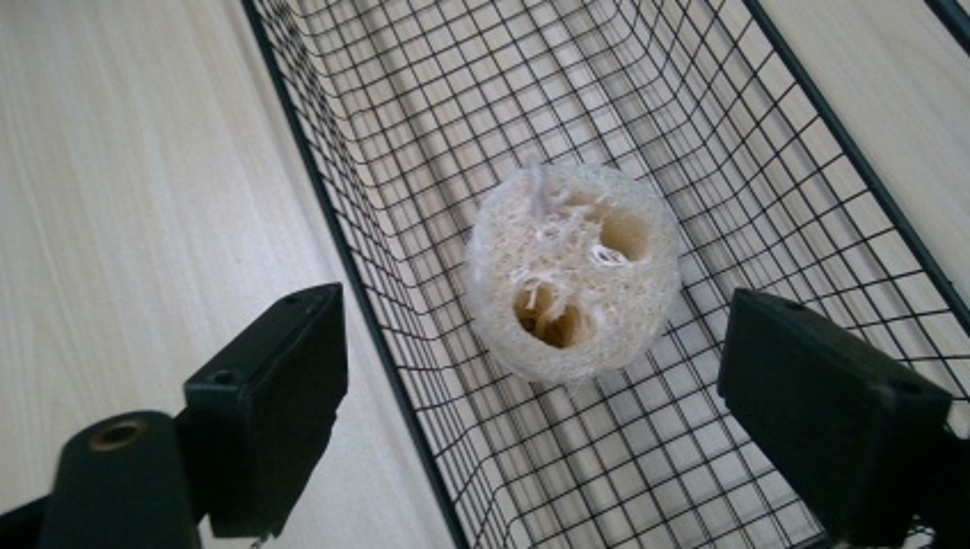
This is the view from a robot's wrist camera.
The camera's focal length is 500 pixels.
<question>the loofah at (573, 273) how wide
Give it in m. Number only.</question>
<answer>0.060</answer>
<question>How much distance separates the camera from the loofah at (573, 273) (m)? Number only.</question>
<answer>0.138</answer>
